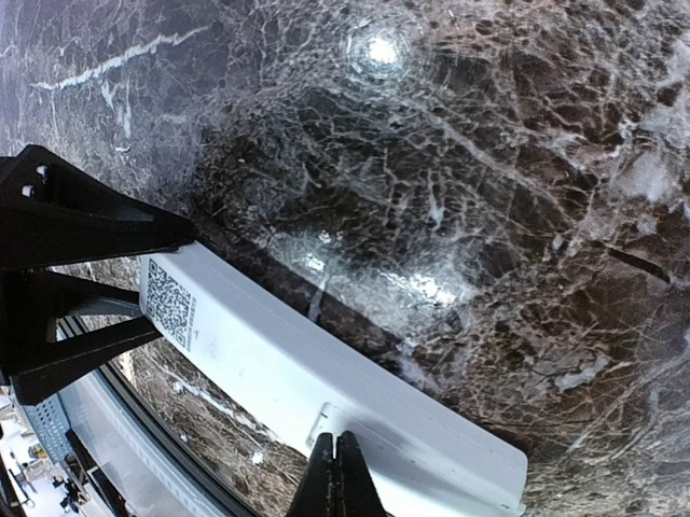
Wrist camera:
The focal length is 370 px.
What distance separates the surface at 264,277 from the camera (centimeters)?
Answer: 12.4 cm
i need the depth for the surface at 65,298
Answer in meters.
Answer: 0.135 m
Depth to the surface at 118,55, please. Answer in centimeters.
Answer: 14.0 cm
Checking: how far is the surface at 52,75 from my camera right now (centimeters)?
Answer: 19.7 cm
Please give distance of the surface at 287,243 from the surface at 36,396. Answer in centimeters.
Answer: 11.6 cm
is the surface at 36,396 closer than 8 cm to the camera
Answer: no
